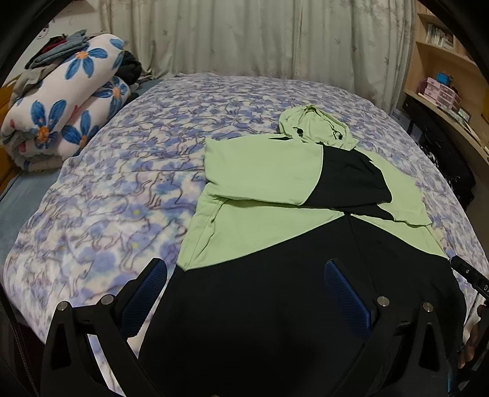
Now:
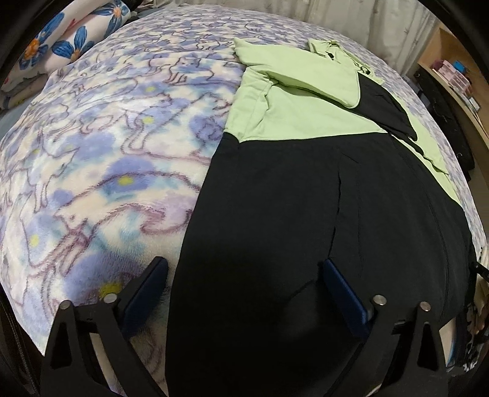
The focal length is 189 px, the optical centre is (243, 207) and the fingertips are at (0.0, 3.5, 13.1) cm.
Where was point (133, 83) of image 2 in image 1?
[125, 202]
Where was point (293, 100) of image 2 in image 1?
[238, 216]
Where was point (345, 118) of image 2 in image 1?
[288, 221]
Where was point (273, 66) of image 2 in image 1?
[223, 185]
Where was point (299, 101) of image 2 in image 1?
[244, 216]
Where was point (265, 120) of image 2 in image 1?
[208, 246]
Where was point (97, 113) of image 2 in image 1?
[102, 230]
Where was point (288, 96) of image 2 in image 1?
[235, 213]
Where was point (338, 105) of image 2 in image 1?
[286, 206]
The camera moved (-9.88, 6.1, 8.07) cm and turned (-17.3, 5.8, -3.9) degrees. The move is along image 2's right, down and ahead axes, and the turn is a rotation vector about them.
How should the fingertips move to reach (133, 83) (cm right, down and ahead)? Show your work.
Match in image 1: (125, 202)
Lens distortion: too large to triangulate
Estimated depth ~ 18.9 cm
Right of the camera ~ -15.6 cm
Down from the camera ~ -17.4 cm
Offset = (right, down, depth) - fingertips = (-15.6, -17.4, 18.9) - (0.0, 3.5, 13.1) = (-15.6, -20.9, 5.8) cm
If I closed now, would that point be between the fingertips? no
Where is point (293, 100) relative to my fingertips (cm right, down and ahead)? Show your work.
Match in image 1: (238, 216)
Lens distortion: too large to triangulate
Estimated depth ~ 20.1 cm
Right of the camera ~ 6.3 cm
Down from the camera ~ -13.3 cm
Offset = (right, down, depth) - fingertips = (6.3, -13.3, 20.1) - (0.0, 3.5, 13.1) = (6.3, -16.8, 7.0) cm
If I closed now, would that point be between the fingertips? no
